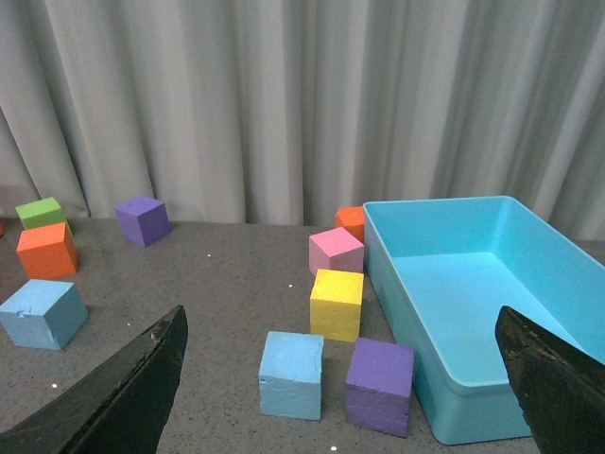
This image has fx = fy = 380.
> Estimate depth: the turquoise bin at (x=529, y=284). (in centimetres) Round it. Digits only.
53
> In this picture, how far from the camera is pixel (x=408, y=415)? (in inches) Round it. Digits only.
13
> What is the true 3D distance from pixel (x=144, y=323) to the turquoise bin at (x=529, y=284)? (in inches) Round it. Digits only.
21
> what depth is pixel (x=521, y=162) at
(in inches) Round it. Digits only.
26
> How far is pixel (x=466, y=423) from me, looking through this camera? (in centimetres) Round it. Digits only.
32
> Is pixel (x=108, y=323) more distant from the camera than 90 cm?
No.
